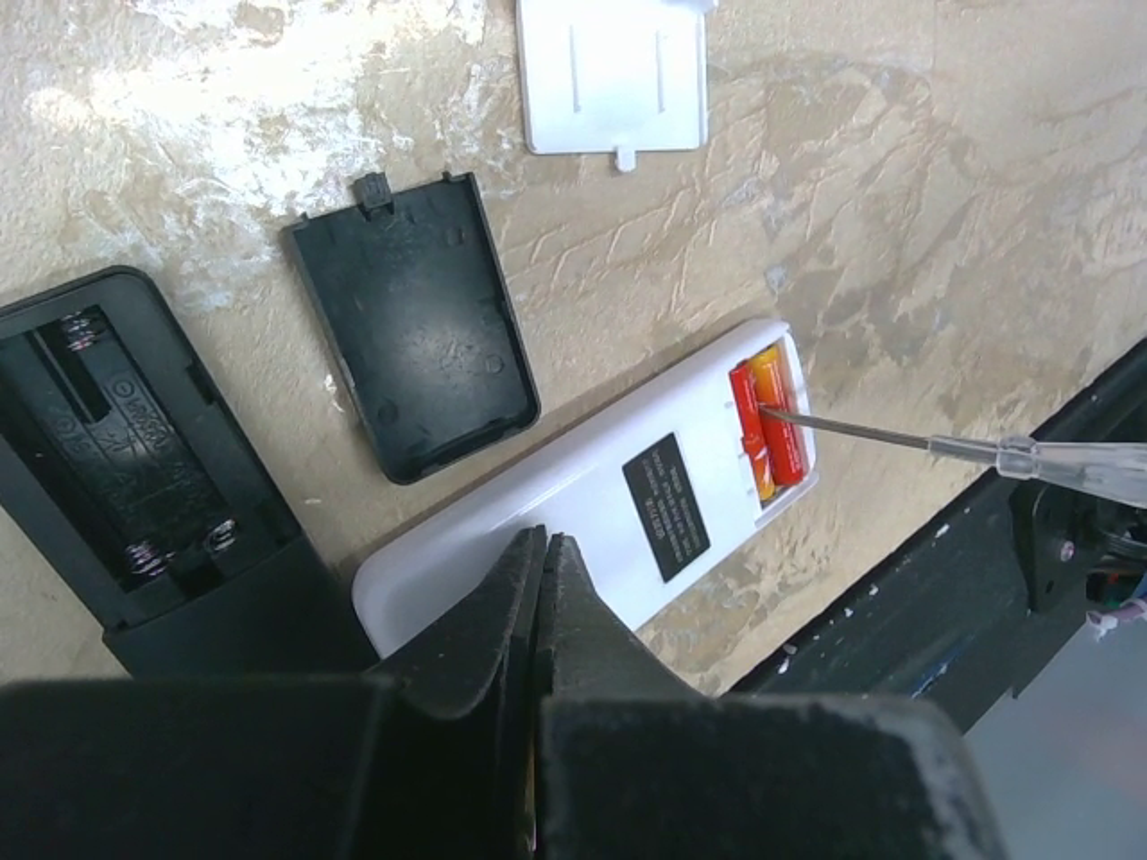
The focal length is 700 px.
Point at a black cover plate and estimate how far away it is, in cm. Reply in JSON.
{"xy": [413, 323], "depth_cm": 14.4}
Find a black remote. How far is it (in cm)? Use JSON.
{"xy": [135, 457], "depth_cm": 11.9}
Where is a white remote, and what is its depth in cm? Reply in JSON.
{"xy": [588, 507], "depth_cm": 16.2}
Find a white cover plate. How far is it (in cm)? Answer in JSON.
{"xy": [613, 76], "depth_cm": 15.8}
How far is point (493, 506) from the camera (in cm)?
15.2
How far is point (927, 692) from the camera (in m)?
0.288
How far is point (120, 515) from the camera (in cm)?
12.0
